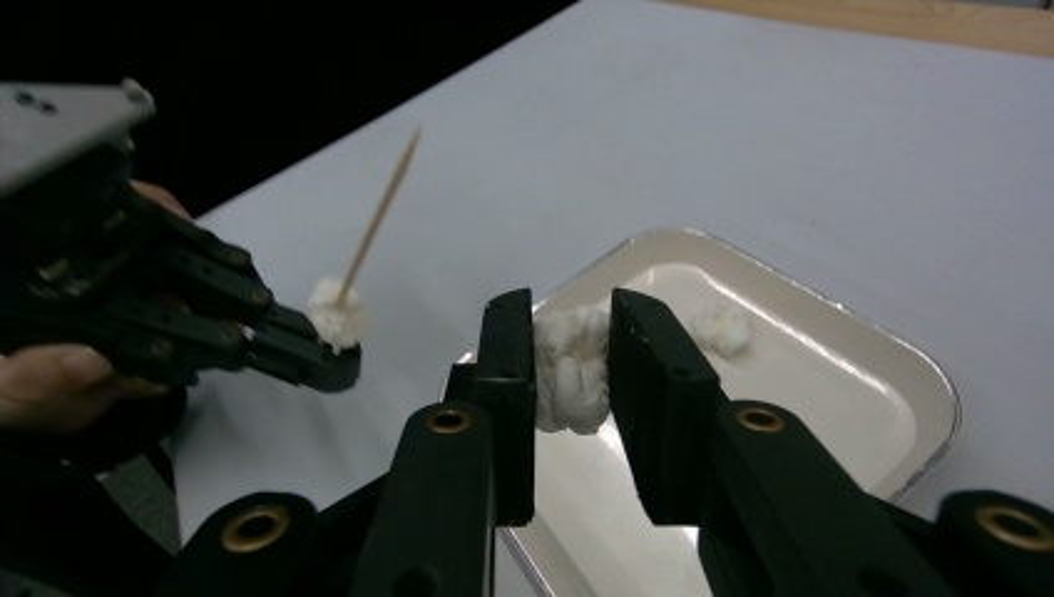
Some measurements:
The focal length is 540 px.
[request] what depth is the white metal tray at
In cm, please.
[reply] About 19.5 centimetres.
